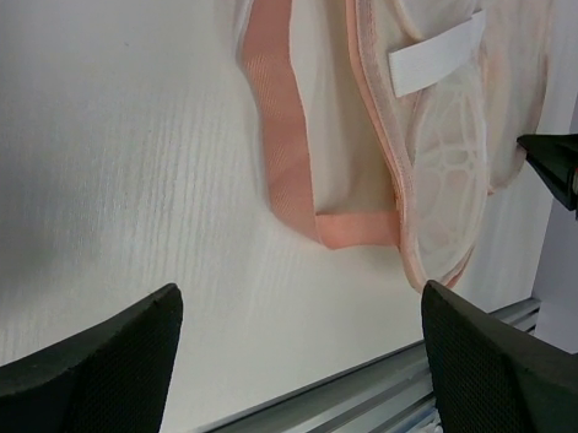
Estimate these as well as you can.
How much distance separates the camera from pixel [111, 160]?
Around 0.161 meters
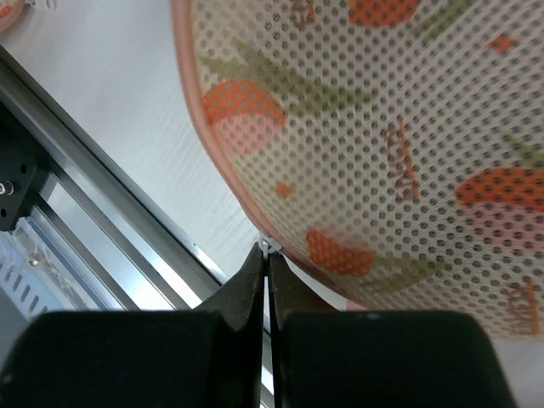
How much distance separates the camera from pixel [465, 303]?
Around 0.099 meters
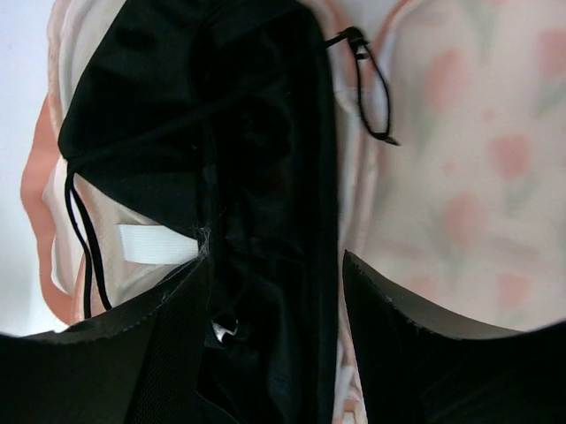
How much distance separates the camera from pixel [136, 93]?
Around 0.176 meters
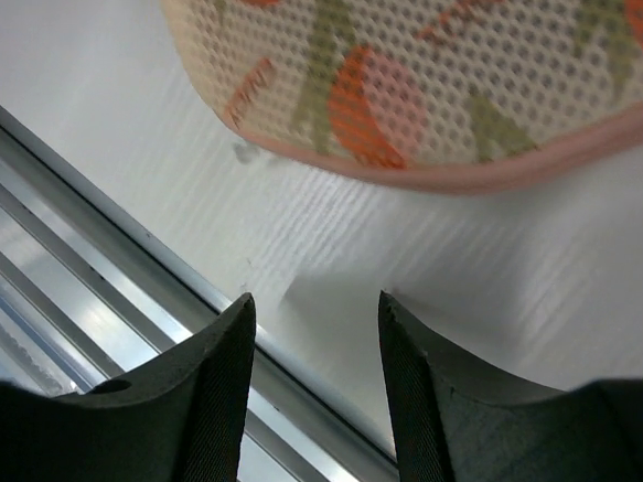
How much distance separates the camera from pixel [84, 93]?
Around 0.189 meters
